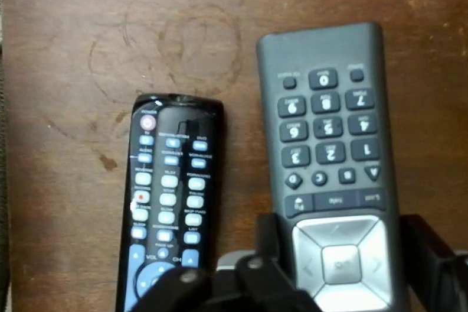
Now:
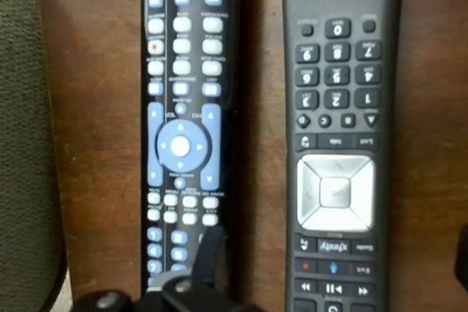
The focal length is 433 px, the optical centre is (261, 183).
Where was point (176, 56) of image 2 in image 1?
[162, 207]
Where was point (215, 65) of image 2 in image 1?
[196, 217]
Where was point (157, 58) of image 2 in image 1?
[142, 207]
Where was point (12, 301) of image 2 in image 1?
out of view
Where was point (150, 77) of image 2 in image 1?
[134, 222]
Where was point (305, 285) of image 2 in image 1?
out of view
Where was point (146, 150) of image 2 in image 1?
[124, 286]
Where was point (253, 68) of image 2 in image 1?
[221, 209]
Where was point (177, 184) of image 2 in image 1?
out of view
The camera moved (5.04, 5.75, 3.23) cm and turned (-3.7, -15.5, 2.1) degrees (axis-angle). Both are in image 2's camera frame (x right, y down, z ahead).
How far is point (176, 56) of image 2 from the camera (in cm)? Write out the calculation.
Same point in image 1: (162, 207)
Lens distortion: small
Corrected for the turn = (162, 207) rotated by (3.7, 15.5, -2.1) degrees = (281, 180)
Disparity in y = 180 - 56 = 124 px
Pixels from centre = 180 - 183 = -3 px
Depth = (focal length × move down - pixels from centre × move ahead) / disparity = (433 × 5.75 - (-3) × 3.23) / 124 = (2489.75 - (-9.69)) / 124 = 2499.44 / 124 = 20.2 cm
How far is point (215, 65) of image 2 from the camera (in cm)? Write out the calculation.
Same point in image 1: (196, 217)
Lens distortion: small
Corrected for the turn = (196, 217) rotated by (3.7, 15.5, -2.1) degrees = (315, 189)
Disparity in y = 189 - 65 = 124 px
Pixels from centre = 189 - 183 = 6 px
Depth = (focal length × move down - pixels from centre × move ahead) / disparity = (433 × 5.75 - 6 × 3.23) / 124 = (2489.75 - 19.38) / 124 = 2470.37 / 124 = 19.9 cm
